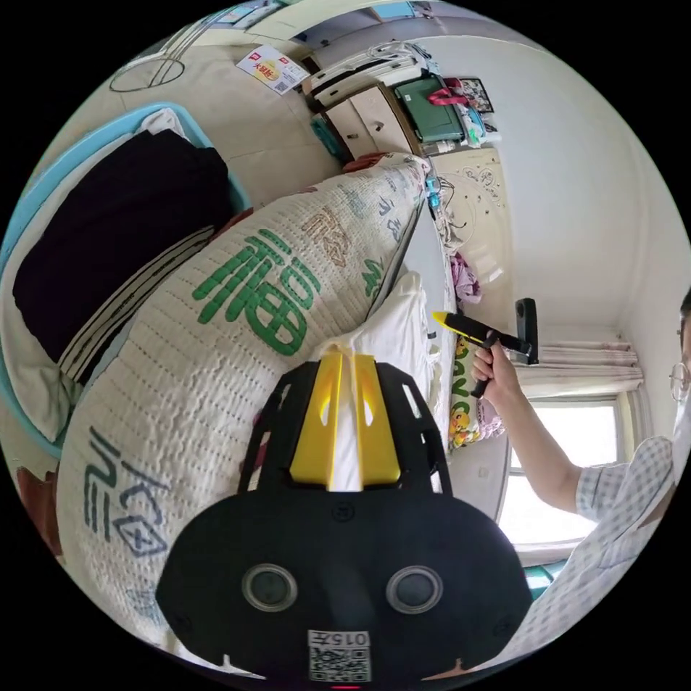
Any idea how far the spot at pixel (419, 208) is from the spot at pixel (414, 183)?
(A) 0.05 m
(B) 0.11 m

B

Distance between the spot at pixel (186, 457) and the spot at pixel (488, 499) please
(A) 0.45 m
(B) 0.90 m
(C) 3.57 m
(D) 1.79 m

D

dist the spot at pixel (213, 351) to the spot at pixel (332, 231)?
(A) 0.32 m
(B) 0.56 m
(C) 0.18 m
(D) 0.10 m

C

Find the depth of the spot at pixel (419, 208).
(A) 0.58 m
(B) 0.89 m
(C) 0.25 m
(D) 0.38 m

A

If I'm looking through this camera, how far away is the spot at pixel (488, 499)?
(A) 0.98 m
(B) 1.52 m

A

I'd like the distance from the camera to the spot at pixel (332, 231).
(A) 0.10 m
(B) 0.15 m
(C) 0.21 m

C

